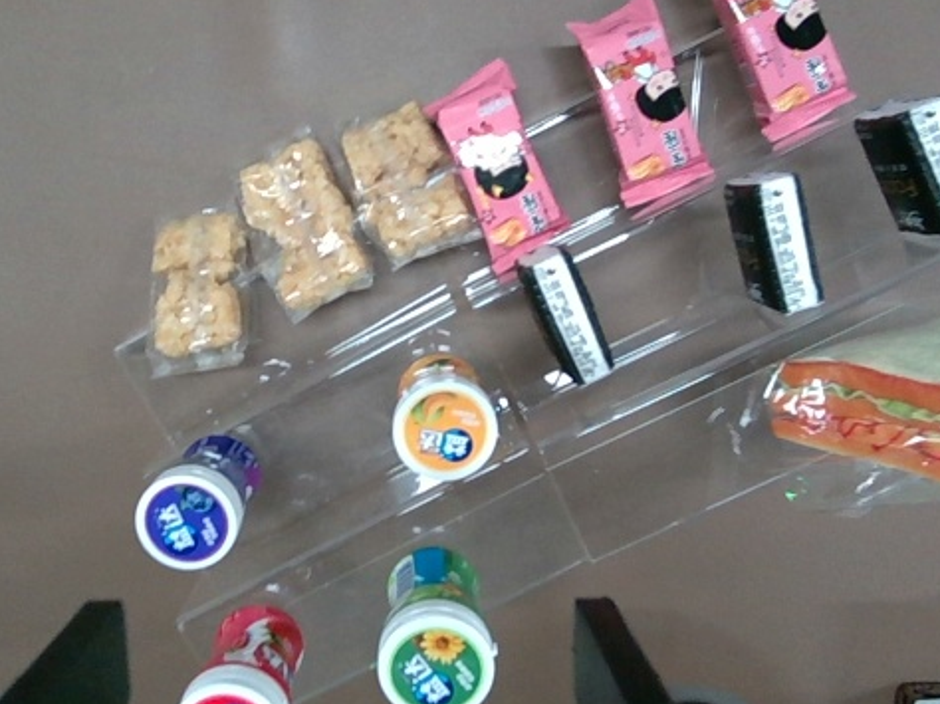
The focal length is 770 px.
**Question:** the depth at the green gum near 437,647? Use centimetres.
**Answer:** approx. 35.5 cm

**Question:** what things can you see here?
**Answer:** there are pink snack packets, clear-wrapped crispy snacks, black packages with white labels, colorful white-lidded bottles, a wrapped sandwich and clear plastic trays.

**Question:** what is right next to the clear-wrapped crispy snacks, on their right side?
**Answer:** a pink snack packet

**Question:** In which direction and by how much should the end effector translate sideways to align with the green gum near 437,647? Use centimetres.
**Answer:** 2.4 cm right

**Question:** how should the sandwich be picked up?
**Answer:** grip it gently from the sides so the bread and filling don't get squashed.

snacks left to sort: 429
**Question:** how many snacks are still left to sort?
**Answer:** 429 snacks

